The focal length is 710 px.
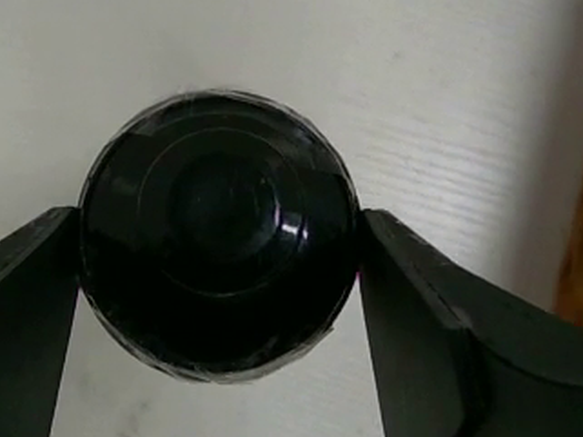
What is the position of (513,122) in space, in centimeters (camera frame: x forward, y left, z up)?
(28.0, -8.6, 3.8)

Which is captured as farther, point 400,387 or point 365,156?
point 365,156

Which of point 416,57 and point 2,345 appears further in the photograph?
point 416,57

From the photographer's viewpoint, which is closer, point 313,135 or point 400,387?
point 400,387

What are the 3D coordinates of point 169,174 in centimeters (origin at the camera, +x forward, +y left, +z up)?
(13.4, 2.3, 0.8)

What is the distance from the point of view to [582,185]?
0.279 meters

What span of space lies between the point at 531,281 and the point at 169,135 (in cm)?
18.3

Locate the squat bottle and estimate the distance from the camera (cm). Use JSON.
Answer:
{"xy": [220, 213], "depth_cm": 13.1}

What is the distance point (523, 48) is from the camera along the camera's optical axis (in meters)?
0.283

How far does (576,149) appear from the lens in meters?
0.282

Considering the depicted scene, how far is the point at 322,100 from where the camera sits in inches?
10.83

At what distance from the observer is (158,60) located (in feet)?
0.888

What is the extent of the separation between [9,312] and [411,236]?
0.068 meters

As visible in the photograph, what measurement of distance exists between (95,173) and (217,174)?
0.027 meters

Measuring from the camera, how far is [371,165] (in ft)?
0.900

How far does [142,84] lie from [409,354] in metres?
0.192

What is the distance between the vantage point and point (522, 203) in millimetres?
278

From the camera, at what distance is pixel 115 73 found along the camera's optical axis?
0.882ft
